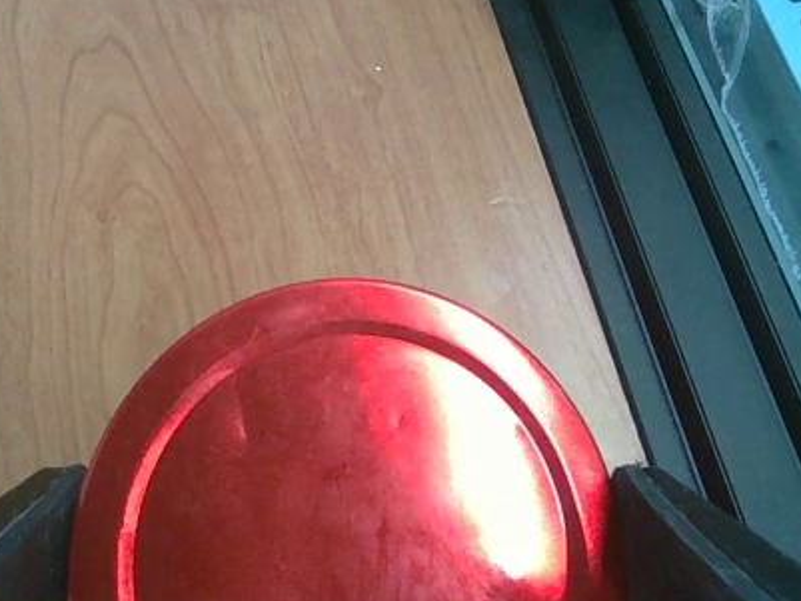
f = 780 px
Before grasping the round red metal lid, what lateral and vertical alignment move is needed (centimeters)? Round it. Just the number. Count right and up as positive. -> 0, 1
